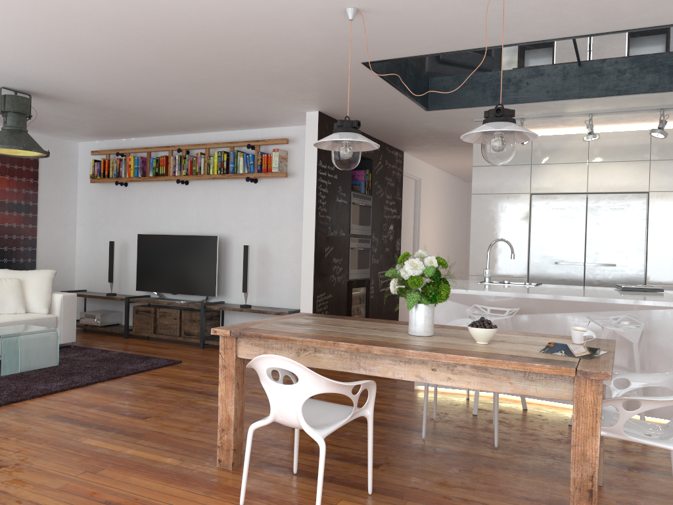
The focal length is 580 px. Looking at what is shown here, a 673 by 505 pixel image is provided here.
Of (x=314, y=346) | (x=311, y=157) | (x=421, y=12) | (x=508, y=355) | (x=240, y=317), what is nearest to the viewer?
(x=508, y=355)

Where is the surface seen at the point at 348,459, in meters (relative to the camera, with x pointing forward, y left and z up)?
(3.23, -0.06, -1.15)

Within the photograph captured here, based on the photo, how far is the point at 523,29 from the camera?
3.46 m

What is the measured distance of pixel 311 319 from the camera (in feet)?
11.7

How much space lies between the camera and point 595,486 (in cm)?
227

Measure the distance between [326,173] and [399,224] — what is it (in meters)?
2.21

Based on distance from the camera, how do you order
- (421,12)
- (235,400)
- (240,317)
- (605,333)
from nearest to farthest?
(235,400) < (421,12) < (605,333) < (240,317)

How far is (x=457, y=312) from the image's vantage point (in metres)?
4.73

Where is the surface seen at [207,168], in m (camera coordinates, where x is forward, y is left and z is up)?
(6.77, 1.50, 0.97)

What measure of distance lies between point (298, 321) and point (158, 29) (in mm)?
2023

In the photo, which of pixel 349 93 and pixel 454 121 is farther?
pixel 454 121

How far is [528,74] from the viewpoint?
5.11 meters

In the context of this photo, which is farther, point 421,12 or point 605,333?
point 605,333

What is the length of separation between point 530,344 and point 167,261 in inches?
202

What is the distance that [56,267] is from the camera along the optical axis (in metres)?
7.69

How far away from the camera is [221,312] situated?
687cm

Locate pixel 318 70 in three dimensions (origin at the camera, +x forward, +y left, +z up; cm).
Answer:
(440, 14, 137)

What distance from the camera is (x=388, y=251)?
7491 mm

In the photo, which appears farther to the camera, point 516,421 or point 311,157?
point 311,157

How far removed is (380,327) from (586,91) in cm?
303

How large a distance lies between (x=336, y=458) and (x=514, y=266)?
3782mm

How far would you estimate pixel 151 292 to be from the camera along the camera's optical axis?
7356 millimetres

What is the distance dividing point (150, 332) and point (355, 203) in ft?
9.43
